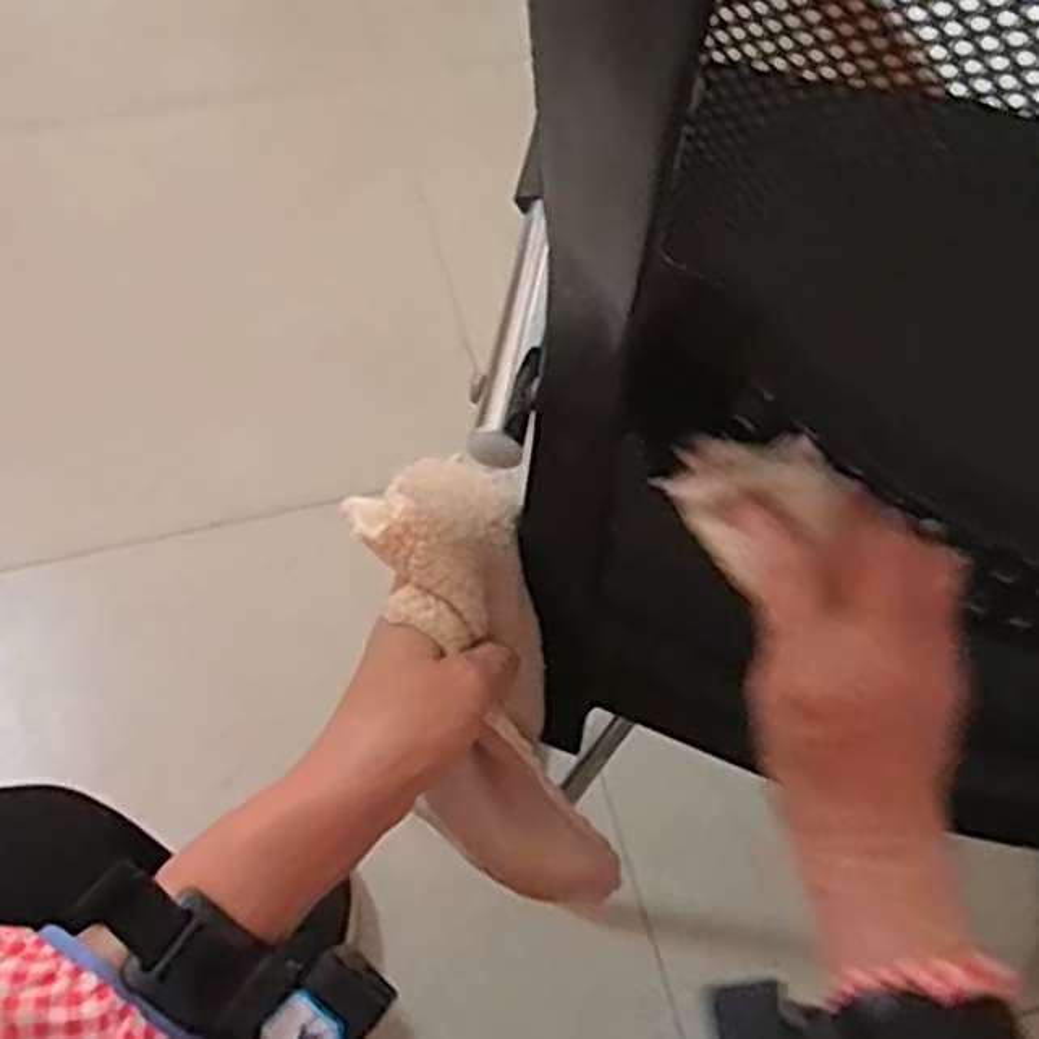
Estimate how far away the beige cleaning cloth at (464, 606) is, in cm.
46.7
